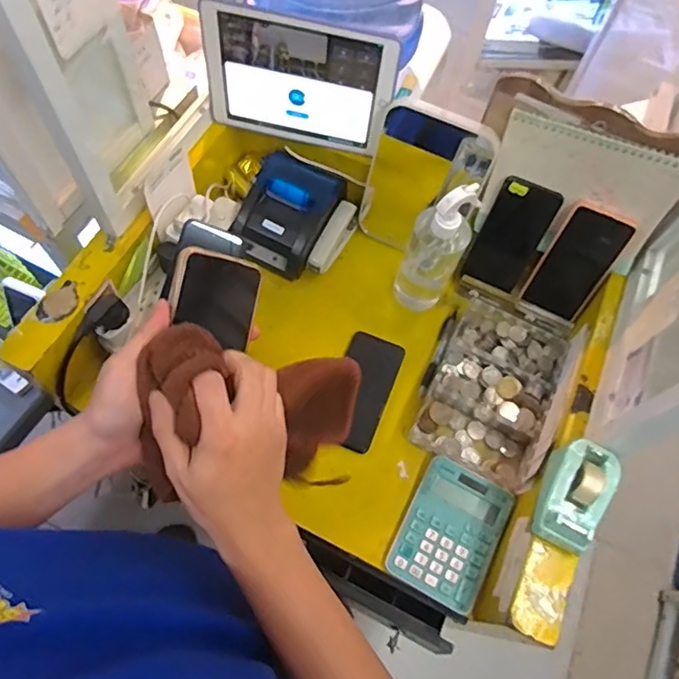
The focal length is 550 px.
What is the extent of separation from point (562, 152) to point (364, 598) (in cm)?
55.7

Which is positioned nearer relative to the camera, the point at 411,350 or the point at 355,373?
the point at 355,373

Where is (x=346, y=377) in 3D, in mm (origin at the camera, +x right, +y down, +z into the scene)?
(6, 36, 509)

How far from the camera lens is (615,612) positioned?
1483mm

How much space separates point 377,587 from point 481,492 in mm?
161

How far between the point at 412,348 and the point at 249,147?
38.9cm

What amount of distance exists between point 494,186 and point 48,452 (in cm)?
56.8

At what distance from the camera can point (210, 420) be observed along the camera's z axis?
1.289ft

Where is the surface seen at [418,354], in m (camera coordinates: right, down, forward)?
(0.106, 0.020, 0.736)

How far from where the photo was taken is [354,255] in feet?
2.656

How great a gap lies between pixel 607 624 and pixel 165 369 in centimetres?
156.4

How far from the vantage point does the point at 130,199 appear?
2.183 ft

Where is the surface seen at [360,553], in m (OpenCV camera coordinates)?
(0.024, 0.244, 0.628)

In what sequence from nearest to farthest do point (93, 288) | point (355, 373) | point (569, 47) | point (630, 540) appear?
point (355, 373) → point (93, 288) → point (569, 47) → point (630, 540)

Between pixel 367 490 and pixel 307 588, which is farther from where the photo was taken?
pixel 367 490

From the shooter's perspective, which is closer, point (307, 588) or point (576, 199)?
point (307, 588)

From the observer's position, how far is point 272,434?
1.372 ft

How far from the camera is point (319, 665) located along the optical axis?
386 millimetres

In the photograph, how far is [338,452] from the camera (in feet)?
2.252

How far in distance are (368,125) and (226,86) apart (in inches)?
7.48

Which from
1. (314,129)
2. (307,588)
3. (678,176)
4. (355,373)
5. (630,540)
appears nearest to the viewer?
(307,588)

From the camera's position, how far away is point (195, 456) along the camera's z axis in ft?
1.295

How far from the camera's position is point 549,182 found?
0.652 metres
